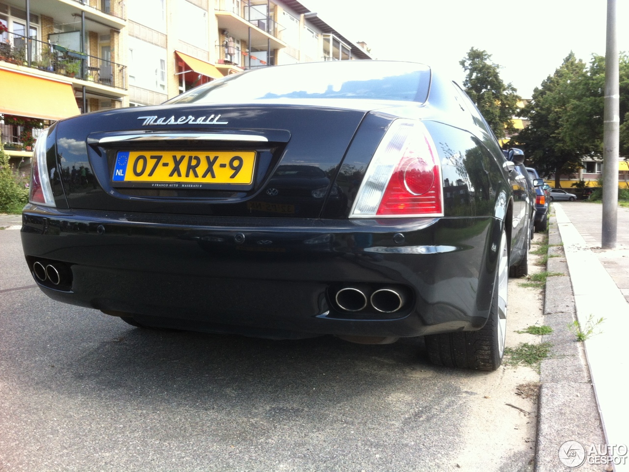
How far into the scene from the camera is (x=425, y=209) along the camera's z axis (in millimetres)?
2133

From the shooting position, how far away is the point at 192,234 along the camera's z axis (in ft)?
7.20

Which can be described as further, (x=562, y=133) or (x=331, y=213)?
(x=562, y=133)

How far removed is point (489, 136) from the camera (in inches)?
132

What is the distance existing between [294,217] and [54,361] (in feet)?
5.33

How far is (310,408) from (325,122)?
43.5 inches

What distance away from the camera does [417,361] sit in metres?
3.04

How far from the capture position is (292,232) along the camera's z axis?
2.10 metres

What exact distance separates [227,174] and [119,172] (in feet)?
1.57

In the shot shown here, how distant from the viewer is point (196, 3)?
3174 centimetres

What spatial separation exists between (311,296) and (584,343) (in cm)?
171

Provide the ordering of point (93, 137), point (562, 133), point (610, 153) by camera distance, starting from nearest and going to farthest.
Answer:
point (93, 137)
point (610, 153)
point (562, 133)

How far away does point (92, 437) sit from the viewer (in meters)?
2.19

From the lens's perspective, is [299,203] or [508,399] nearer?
[299,203]

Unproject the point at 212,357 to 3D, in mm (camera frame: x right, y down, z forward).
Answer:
(-498, 593, 3076)

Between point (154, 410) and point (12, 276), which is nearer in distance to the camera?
point (154, 410)

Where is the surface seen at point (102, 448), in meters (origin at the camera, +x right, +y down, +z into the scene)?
(-0.71, 0.71, 2.11)

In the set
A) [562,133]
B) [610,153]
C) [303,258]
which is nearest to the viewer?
[303,258]

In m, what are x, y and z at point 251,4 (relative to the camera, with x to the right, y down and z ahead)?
(-3.75, -13.83, 37.72)

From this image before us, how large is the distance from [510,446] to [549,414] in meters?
0.24

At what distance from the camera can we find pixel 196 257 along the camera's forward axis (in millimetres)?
2203

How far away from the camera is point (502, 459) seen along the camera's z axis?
2066 millimetres

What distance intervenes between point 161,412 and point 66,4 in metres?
25.1
